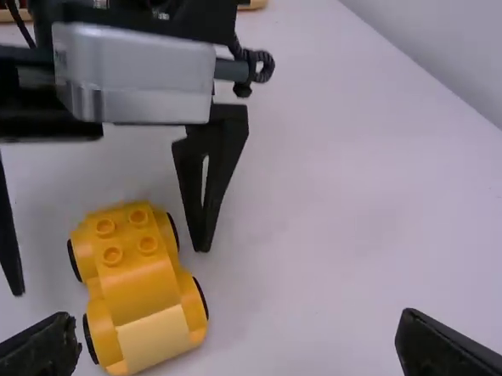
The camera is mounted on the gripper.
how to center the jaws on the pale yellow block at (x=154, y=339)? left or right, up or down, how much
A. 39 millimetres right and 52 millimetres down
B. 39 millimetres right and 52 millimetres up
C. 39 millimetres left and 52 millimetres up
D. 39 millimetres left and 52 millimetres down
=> D. 39 millimetres left and 52 millimetres down
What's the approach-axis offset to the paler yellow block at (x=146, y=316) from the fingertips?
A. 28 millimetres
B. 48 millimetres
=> B. 48 millimetres
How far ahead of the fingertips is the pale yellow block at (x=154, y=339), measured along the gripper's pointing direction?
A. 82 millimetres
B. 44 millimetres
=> B. 44 millimetres
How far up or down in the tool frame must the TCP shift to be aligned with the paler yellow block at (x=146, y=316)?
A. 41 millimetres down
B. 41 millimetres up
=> A. 41 millimetres down
